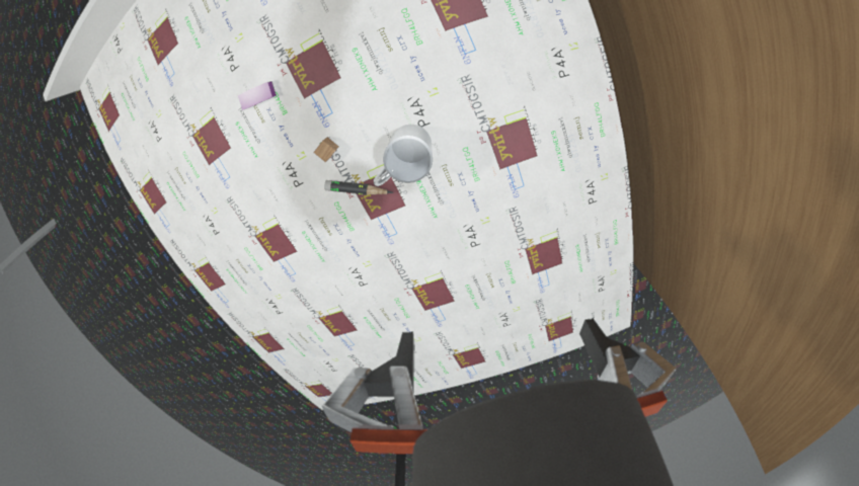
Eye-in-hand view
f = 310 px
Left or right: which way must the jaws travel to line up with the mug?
Left.

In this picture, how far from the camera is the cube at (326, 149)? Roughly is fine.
44 centimeters.

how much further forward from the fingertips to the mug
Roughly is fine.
38 centimeters.

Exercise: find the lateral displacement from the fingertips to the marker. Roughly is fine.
15 centimeters left.

